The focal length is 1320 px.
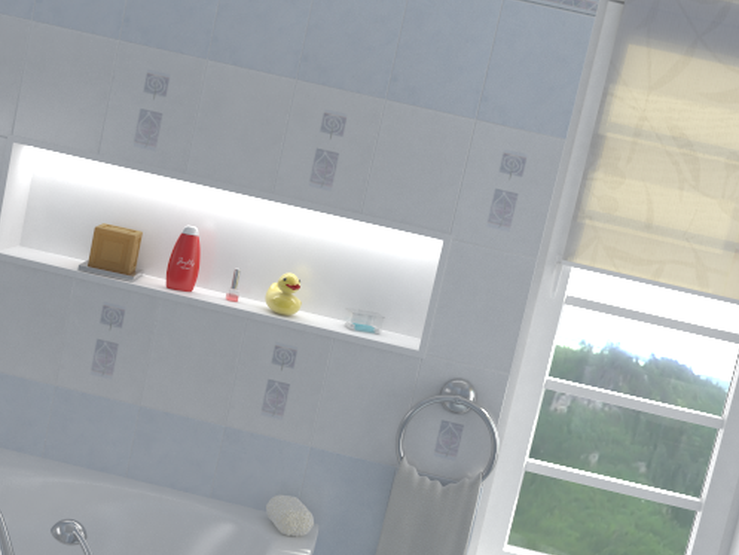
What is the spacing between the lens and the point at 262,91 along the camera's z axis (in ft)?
12.0

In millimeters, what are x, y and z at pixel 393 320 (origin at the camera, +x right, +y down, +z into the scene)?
(70, 128, 3884)

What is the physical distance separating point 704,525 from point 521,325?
85 cm

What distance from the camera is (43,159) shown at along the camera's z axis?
3.94 m

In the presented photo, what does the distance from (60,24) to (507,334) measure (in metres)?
1.51

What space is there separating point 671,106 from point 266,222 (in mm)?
1208

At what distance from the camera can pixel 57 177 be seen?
3941 mm

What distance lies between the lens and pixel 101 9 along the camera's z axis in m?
3.68

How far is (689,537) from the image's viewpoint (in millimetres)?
3874

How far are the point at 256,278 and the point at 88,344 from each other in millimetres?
522

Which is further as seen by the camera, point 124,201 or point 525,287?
point 124,201

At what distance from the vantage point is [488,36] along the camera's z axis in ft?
11.7

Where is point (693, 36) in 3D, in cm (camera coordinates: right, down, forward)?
(91, -67, 369)

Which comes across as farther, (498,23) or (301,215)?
(301,215)

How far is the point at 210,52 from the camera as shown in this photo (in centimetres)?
366

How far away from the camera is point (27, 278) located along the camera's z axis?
3.79 metres

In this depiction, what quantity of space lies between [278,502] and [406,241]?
2.75 ft

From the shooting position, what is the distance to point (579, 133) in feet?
12.4

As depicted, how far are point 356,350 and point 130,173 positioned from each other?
87 cm

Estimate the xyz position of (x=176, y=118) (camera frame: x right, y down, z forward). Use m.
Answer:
(-0.54, -0.44, 3.69)
